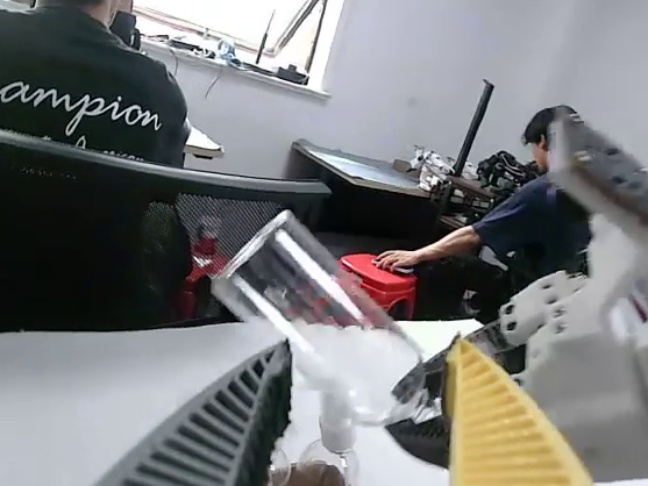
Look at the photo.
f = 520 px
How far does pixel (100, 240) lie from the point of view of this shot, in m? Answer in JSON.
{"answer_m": 0.58}
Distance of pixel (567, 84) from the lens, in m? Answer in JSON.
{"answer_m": 2.94}
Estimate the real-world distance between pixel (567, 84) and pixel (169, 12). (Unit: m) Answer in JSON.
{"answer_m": 2.15}
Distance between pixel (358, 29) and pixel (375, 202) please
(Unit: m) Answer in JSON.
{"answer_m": 0.87}
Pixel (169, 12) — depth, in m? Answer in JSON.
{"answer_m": 2.43}
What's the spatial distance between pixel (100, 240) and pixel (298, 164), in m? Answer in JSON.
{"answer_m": 2.11}
